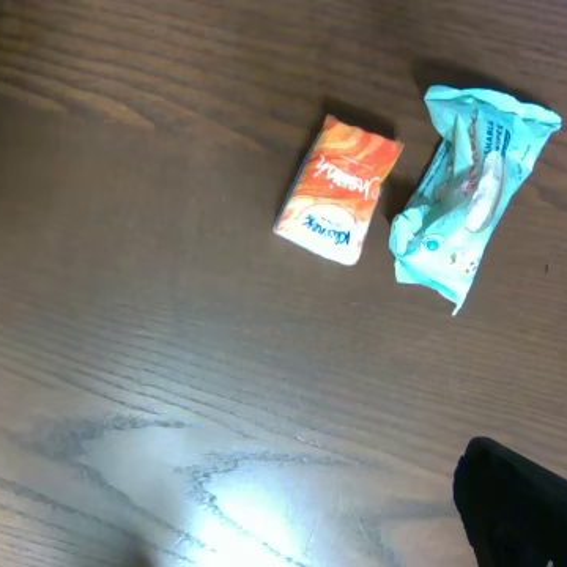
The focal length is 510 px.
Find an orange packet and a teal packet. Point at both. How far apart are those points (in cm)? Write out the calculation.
Orange packet: at (325, 218), depth ≈ 28.8 cm
Teal packet: at (496, 128), depth ≈ 26.9 cm
Difference across the image ≈ 9.8 cm
Depth difference = 28.8 - 26.9 = 1.9 cm
Distance = sqrt(difference across the image^2 + depth difference^2) = sqrt(9.8^2 + 1.9^2) = 10.0 cm
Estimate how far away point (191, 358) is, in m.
0.330
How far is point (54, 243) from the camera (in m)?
0.337
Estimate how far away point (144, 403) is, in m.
0.334
